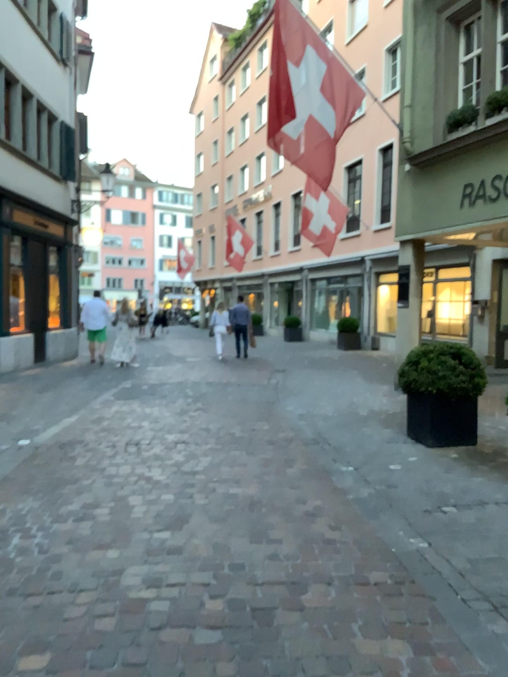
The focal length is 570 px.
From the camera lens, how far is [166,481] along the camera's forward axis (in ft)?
13.5

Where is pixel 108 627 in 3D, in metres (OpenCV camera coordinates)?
(-0.58, 1.18, 2.26)

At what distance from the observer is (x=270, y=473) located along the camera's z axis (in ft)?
14.5

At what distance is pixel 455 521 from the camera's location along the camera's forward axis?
3.59m

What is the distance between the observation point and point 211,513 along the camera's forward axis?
3.52 m

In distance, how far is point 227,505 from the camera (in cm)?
367

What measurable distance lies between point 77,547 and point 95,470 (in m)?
1.40

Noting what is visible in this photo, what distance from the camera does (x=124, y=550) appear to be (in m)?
2.97

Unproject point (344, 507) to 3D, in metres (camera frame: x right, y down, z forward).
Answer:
(0.60, 1.16, 3.75)

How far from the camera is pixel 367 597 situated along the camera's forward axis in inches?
102

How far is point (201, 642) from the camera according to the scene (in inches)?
86.1

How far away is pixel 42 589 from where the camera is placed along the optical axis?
8.38 feet

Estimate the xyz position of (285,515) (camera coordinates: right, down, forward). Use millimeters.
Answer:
(204, 1150, 3541)

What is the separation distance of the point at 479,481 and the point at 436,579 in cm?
174
